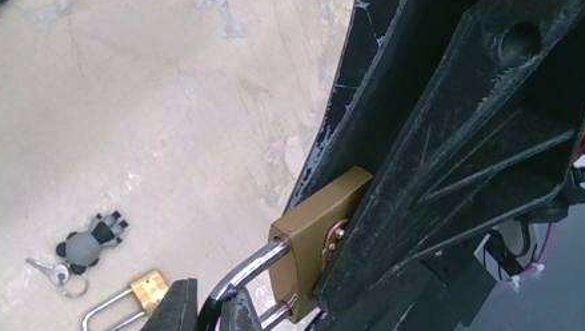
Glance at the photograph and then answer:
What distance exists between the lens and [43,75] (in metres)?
0.47

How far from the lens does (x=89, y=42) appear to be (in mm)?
495

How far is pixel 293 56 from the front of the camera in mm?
586

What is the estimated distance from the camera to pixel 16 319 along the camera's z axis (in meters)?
0.41

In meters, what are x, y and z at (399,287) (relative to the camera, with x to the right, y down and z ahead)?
(0.101, 0.118, 0.555)

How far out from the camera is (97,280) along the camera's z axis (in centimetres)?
44.1

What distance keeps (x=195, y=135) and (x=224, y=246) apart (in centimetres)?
10.3

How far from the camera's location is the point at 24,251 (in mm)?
423

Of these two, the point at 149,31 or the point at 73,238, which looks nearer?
the point at 73,238

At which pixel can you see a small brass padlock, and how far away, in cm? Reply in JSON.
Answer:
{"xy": [127, 304], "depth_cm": 44.5}

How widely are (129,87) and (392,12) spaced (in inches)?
15.50

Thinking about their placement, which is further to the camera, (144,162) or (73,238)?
(144,162)

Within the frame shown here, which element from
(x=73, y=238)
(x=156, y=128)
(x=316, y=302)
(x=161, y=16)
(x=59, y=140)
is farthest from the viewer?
(x=161, y=16)

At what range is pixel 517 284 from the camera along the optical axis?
24.48 inches

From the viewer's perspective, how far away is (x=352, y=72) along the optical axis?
151 mm

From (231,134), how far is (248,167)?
35 millimetres

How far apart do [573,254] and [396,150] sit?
61.7 centimetres

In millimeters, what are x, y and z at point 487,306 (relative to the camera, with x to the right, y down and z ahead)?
(199, 145, 597)
